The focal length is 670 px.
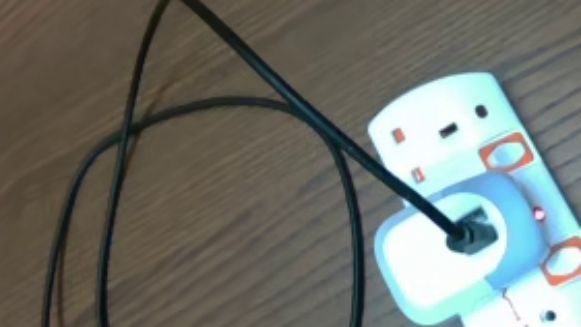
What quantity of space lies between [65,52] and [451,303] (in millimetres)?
328

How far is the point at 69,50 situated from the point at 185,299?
19.3cm

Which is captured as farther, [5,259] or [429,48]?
[5,259]

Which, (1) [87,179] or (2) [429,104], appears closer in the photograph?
(2) [429,104]

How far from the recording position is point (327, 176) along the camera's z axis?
36.5 centimetres

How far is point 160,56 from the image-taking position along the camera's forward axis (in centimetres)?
43.6

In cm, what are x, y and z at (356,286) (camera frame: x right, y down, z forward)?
(3.5, 6.4, 34.3)

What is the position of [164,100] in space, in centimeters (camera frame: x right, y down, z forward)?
(-7.6, -3.8, 42.9)

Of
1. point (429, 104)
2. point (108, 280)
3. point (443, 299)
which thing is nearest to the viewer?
point (443, 299)

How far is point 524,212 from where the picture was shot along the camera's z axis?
10.23 inches

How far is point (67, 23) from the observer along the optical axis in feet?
1.57

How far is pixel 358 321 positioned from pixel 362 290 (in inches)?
0.63

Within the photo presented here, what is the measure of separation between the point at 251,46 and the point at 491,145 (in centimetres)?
16.5

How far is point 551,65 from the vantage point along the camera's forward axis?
31.8 centimetres

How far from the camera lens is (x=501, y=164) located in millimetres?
296

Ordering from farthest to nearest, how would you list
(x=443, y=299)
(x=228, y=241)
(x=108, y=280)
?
1. (x=108, y=280)
2. (x=228, y=241)
3. (x=443, y=299)

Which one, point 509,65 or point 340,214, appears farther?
point 340,214

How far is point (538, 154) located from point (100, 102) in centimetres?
28.4

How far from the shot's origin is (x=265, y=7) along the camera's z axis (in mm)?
404

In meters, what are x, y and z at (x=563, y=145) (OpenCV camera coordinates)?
(0.130, -0.009, 0.308)

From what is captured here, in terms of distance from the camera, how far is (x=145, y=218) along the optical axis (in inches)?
16.47

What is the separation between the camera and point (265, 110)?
1.284 ft

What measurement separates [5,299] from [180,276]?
0.469 feet
